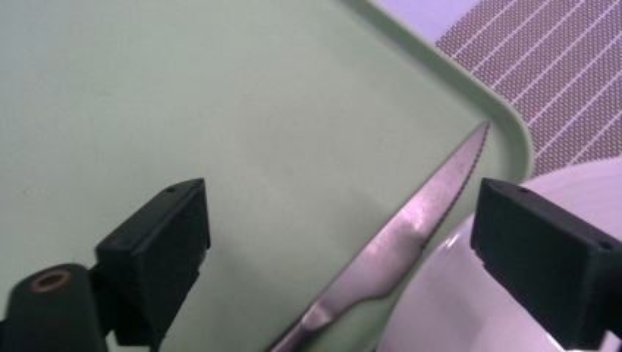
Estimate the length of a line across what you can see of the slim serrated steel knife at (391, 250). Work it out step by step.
True span: about 2.0 cm
Opposite edges: (375, 235), (410, 267)
Apparent span = sqrt((410 - 375)^2 + (267 - 235)^2) = 47 px
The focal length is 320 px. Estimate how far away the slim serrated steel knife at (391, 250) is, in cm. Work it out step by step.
Depth = focal length * true span / apparent span = 320 * 2.0 / 47 = 13.6 cm
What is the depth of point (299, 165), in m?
0.161
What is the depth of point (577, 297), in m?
0.062
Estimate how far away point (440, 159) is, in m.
0.155
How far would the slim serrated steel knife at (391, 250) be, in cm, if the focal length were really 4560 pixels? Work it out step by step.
Depth = focal length * true span / apparent span = 4560 * 2.0 / 47 = 194.0 cm
